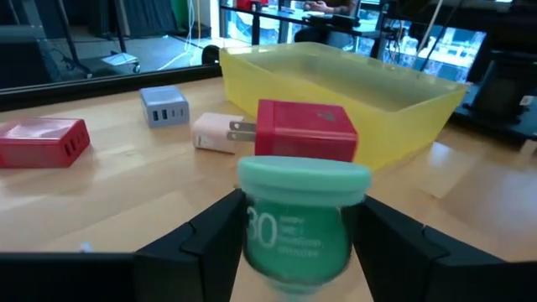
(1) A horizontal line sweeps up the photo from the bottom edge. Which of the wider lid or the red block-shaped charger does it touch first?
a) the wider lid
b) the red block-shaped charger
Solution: a) the wider lid
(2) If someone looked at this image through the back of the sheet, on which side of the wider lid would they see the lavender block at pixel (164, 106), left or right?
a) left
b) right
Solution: b) right
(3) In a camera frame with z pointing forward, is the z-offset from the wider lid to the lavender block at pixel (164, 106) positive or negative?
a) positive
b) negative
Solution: a) positive
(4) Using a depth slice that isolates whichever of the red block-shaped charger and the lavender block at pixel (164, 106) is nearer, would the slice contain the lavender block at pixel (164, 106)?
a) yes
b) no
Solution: b) no
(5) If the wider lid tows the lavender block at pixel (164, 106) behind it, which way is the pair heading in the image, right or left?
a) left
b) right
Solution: b) right
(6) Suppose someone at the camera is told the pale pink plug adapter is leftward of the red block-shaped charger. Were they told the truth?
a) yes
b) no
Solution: a) yes
